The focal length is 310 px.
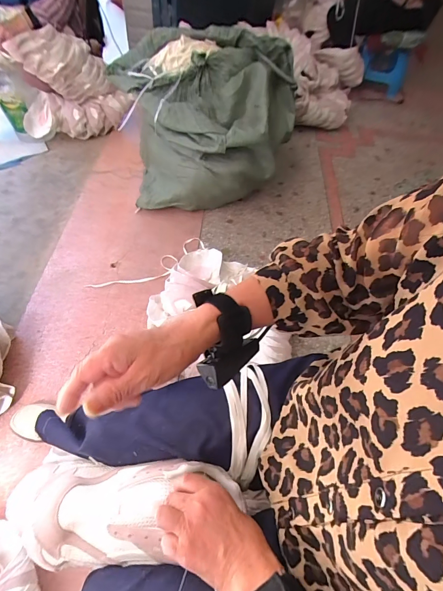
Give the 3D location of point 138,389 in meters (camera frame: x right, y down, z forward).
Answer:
(-0.070, 0.079, 0.262)

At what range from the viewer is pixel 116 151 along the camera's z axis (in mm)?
1479

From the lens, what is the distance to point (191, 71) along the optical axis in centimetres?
105.1

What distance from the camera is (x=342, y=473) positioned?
25.7 centimetres

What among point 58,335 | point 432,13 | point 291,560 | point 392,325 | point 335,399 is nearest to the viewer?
point 392,325

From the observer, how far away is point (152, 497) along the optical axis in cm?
36.8

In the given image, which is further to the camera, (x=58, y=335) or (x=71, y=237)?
(x=71, y=237)

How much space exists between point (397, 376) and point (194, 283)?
0.741m

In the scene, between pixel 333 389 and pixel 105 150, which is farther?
pixel 105 150

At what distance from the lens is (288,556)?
31.6cm

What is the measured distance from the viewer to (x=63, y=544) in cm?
35.3

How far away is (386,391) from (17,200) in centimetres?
149.9

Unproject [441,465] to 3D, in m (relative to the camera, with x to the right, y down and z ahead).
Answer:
(0.121, 0.093, 0.171)

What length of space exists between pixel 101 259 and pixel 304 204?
88.9 centimetres

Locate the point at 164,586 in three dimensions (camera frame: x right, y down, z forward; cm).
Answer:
(-6.0, 30.4, 32.5)

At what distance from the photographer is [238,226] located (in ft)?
4.162

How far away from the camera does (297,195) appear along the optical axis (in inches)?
56.70

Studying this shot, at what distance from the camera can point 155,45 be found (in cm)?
114.3

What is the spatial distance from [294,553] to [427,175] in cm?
192.5

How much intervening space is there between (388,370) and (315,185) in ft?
4.753

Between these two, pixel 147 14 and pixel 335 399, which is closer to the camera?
pixel 335 399

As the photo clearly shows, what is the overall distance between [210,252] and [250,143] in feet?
1.243

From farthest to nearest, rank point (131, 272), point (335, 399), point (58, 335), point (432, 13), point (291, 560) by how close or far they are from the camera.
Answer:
point (432, 13)
point (131, 272)
point (58, 335)
point (291, 560)
point (335, 399)
